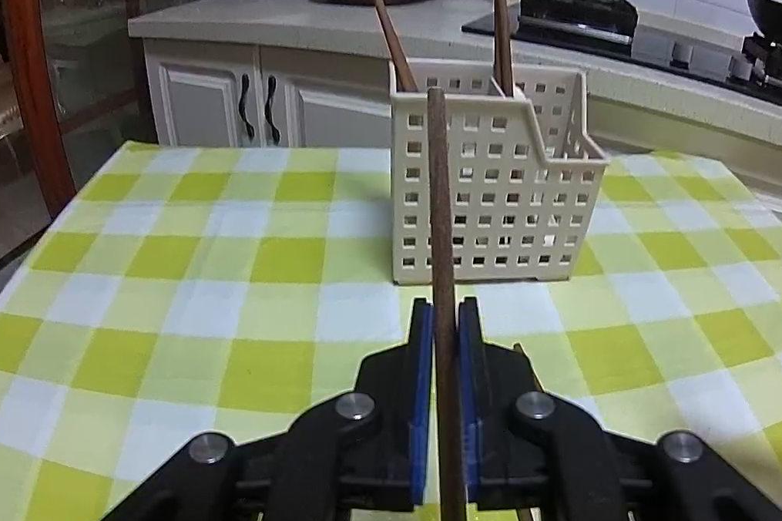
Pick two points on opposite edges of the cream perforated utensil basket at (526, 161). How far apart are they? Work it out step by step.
True span ≈ 14.3 cm
Opposite edges: (391, 172), (605, 167)
Apparent span = √((605 - 391)² + (172 - 167)²) = 214 px
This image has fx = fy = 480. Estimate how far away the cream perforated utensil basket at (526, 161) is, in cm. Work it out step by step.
Distance from the camera = focal length × true span / apparent span = 480 × 14.3 / 214 = 32.1 cm
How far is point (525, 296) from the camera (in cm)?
35.0
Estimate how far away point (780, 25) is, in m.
0.667
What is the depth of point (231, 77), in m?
0.847
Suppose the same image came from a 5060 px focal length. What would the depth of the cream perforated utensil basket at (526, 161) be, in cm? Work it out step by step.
Distance from the camera = focal length × true span / apparent span = 5060 × 14.3 / 214 = 338.1 cm
